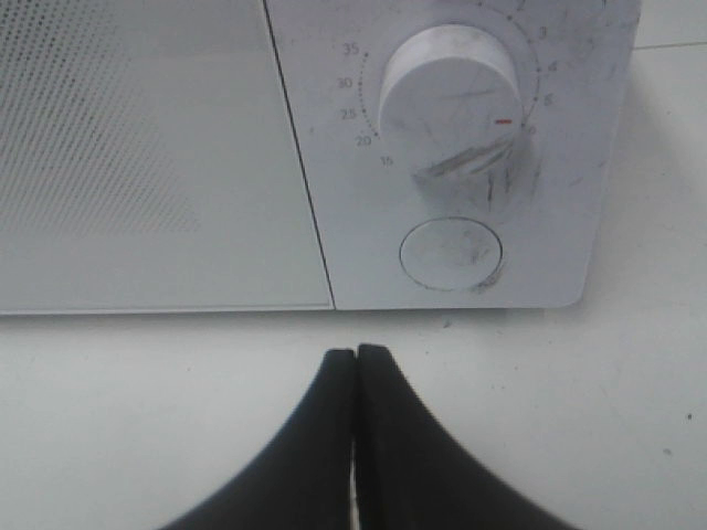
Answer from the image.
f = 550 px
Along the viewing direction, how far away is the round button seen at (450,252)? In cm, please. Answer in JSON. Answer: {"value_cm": 19.7}
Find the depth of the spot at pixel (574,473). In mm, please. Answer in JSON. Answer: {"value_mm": 182}
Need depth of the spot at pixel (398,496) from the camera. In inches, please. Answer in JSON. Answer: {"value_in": 2.6}
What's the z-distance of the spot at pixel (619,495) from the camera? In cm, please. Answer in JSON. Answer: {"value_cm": 17.6}
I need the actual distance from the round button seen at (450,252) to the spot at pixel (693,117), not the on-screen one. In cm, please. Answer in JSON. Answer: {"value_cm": 22.7}
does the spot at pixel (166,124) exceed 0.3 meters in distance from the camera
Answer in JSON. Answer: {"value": false}
